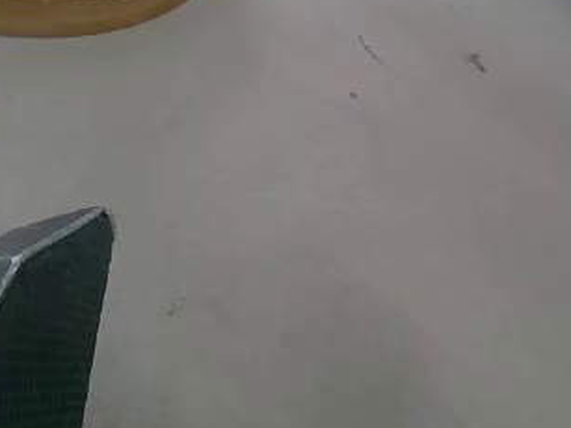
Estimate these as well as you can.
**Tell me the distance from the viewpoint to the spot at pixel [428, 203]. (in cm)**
The depth is 18.2 centimetres.

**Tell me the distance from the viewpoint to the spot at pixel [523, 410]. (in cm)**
The depth is 14.9 centimetres.

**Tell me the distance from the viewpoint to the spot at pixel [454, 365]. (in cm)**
The depth is 15.2 centimetres.

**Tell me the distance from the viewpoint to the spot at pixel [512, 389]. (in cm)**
The depth is 15.2 centimetres.

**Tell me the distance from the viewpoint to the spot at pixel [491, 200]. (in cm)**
The depth is 18.9 centimetres.

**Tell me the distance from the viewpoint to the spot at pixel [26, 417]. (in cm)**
The depth is 7.5 centimetres.

